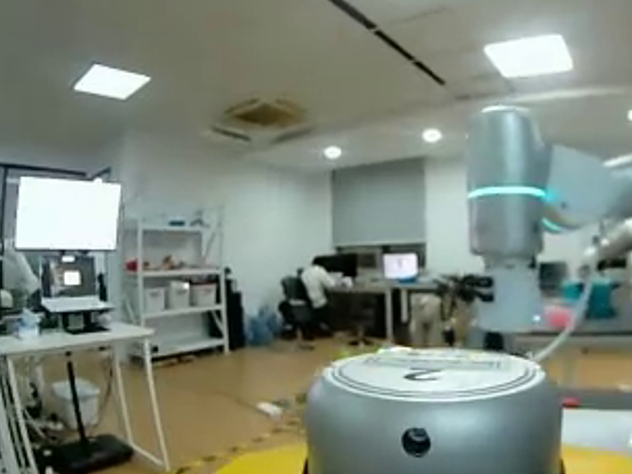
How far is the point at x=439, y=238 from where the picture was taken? about 5.15 metres
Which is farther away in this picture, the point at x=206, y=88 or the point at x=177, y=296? the point at x=177, y=296
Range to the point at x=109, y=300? about 4.80 metres
